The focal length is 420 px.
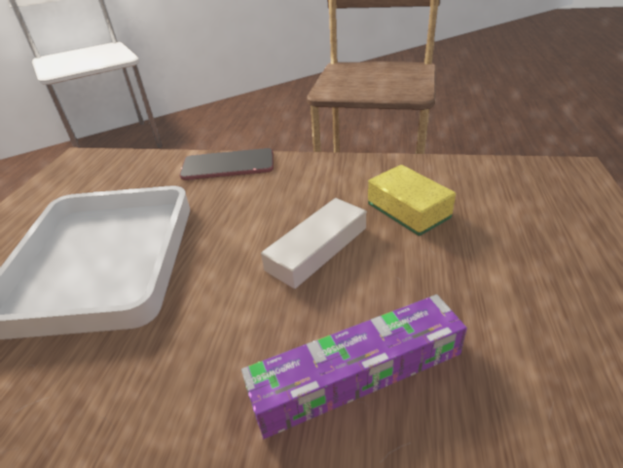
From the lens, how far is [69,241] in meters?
0.569

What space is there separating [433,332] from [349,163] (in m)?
0.382

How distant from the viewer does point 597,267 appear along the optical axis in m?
0.474

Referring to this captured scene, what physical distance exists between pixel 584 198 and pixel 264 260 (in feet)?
1.451

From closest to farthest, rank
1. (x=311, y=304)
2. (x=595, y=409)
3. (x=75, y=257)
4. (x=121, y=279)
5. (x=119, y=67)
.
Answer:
(x=595, y=409) < (x=311, y=304) < (x=121, y=279) < (x=75, y=257) < (x=119, y=67)

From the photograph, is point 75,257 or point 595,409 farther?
point 75,257

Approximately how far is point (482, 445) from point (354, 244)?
264mm

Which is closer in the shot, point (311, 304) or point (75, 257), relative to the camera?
point (311, 304)

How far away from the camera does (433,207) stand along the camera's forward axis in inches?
20.46

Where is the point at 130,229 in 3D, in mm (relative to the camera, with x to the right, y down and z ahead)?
(-248, -6, 581)

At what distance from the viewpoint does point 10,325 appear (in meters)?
0.435

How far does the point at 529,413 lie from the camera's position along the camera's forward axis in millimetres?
349

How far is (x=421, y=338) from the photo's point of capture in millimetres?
366

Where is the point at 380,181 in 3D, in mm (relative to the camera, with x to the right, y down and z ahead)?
(92, -70, 567)

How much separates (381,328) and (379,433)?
8.5 centimetres

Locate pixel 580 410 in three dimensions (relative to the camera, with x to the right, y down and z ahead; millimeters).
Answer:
(222, 146, 348)

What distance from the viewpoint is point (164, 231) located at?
0.573 meters

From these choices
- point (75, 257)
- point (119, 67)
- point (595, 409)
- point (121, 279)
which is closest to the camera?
point (595, 409)

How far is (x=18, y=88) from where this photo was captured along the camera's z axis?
85.97 inches

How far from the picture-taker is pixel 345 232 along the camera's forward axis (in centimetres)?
51.5

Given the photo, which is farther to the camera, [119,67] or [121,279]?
[119,67]

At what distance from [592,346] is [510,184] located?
0.924 ft

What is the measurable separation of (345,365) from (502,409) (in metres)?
0.137
